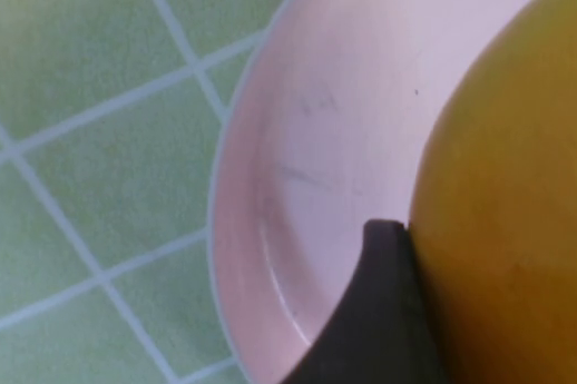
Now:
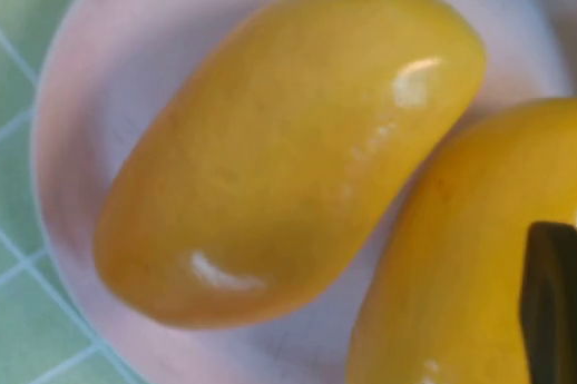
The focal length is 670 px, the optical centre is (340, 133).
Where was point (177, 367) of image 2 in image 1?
out of view
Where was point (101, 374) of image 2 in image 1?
out of view
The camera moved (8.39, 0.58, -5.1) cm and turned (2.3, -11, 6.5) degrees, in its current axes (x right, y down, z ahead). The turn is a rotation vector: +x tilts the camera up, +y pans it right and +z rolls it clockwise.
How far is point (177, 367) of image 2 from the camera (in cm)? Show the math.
Match in image 1: out of view, so can't triangulate
Depth ≈ 24.0 cm
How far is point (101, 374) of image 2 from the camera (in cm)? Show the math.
Match in image 1: out of view, so can't triangulate
Depth ≈ 24.9 cm
